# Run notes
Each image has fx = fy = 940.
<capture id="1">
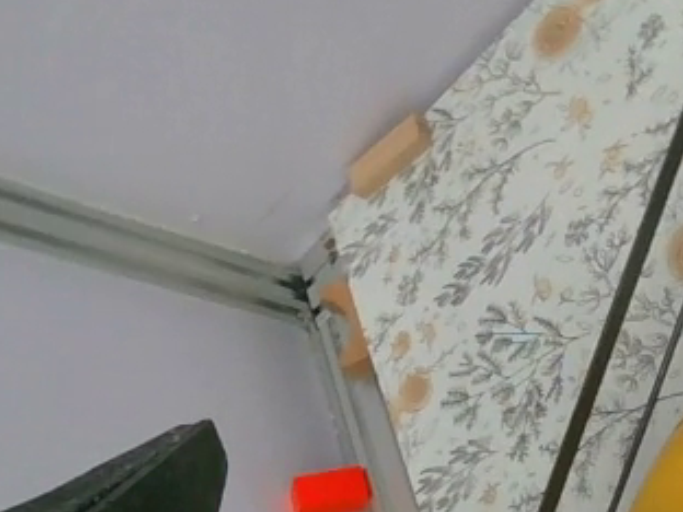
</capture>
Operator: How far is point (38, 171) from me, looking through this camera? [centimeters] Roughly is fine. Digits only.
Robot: 67
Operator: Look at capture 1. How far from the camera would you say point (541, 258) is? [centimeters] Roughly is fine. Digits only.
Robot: 57
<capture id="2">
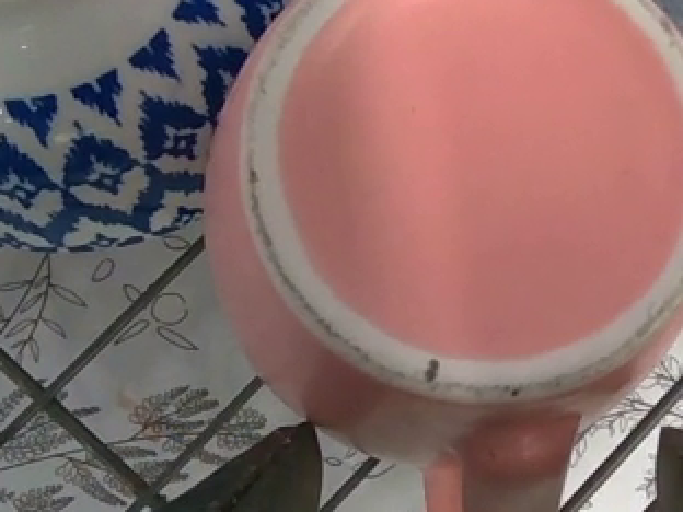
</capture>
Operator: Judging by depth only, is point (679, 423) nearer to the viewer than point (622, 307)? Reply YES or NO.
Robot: NO.
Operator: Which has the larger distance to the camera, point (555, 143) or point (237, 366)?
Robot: point (237, 366)
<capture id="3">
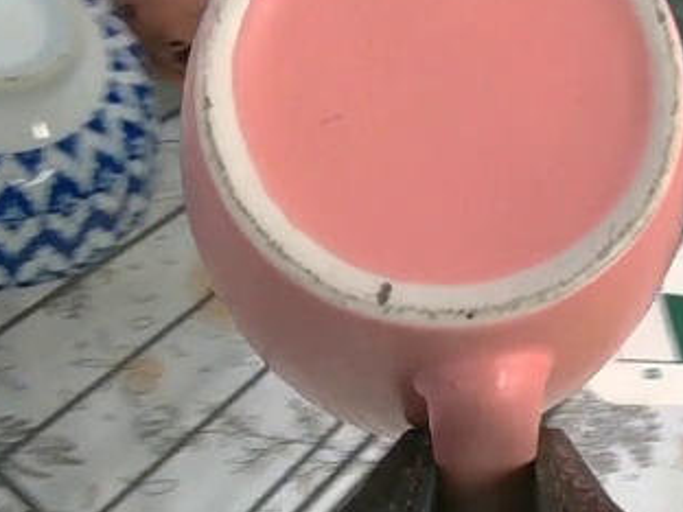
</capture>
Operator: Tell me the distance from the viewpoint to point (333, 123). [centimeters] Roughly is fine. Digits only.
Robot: 11
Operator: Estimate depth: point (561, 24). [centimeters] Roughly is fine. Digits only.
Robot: 11
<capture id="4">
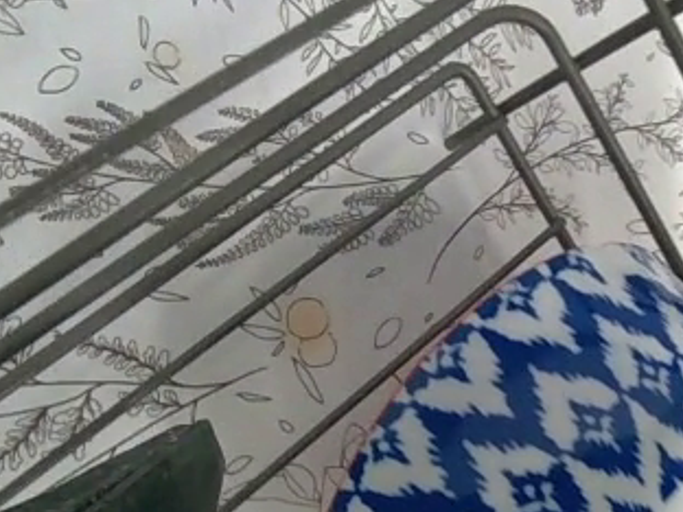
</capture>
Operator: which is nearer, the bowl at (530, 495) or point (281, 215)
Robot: bowl at (530, 495)
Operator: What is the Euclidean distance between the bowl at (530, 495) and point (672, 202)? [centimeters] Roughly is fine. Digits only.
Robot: 15
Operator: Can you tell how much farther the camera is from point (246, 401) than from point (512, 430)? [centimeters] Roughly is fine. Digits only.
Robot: 7
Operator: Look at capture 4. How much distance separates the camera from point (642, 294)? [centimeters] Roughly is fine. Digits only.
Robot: 17
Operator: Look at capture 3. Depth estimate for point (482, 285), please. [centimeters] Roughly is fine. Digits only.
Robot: 11
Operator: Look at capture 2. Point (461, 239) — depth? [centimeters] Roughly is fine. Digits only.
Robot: 11
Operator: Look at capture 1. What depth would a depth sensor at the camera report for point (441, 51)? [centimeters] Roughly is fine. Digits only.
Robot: 67
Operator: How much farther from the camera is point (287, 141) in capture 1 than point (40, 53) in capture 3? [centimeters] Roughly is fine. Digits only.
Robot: 42
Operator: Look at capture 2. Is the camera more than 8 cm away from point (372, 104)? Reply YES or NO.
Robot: YES.
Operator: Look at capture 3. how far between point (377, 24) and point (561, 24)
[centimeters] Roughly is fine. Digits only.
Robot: 2
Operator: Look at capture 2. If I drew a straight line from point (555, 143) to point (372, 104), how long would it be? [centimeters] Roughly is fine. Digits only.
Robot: 2
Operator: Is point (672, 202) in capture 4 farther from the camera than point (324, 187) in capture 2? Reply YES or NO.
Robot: YES.
